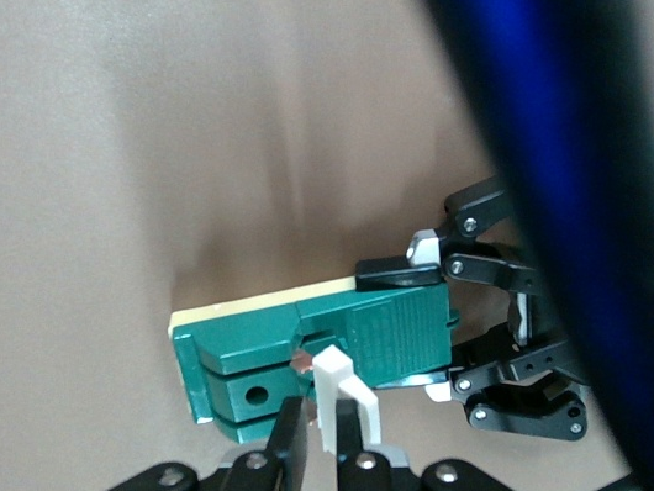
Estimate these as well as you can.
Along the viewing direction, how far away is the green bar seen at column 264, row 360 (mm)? approximately 180 mm
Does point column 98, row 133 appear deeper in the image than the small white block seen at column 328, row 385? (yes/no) yes
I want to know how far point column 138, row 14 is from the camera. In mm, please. approximately 180 mm
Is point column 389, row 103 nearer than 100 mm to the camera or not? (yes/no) no
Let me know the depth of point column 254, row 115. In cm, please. approximately 19.8 cm
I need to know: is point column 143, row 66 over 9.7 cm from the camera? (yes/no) yes
